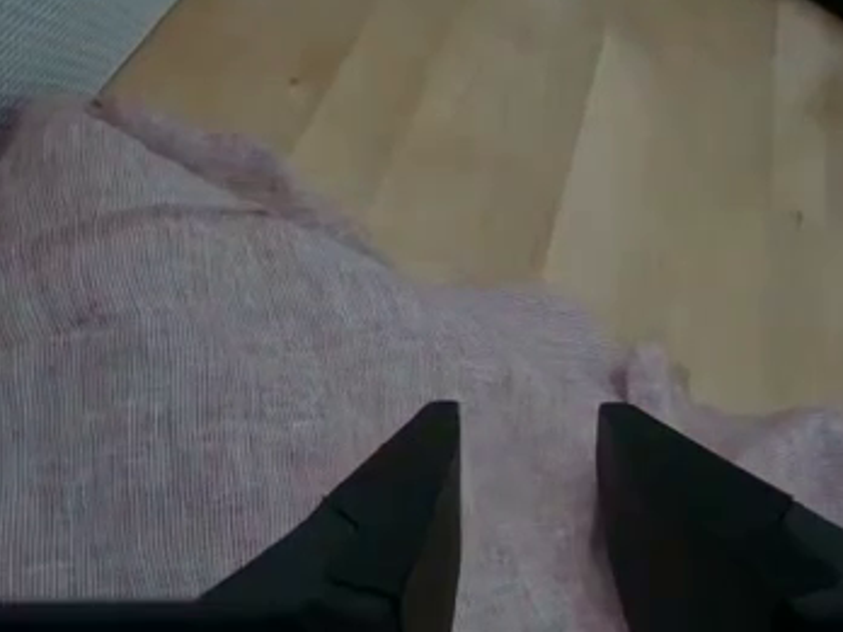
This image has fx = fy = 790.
Centering the tool tip on the pink cloth at (117, 466) calls for a sideways translation of 8.1 centimetres left.
In image space, the end effector points at the pink cloth at (117, 466) after moving down.
The depth of the pink cloth at (117, 466) is 16.0 centimetres.
